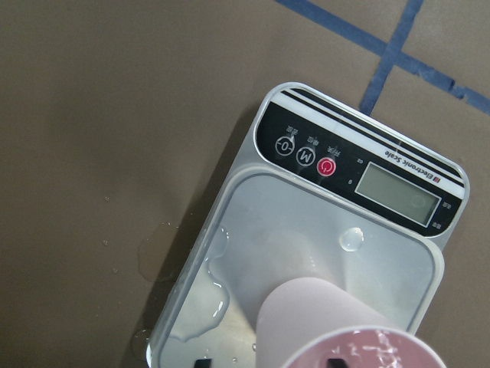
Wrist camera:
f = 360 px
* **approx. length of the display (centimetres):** 5
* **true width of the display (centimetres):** 2
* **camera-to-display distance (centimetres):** 22
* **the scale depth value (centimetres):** 21
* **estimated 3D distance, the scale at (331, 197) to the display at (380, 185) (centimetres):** 4
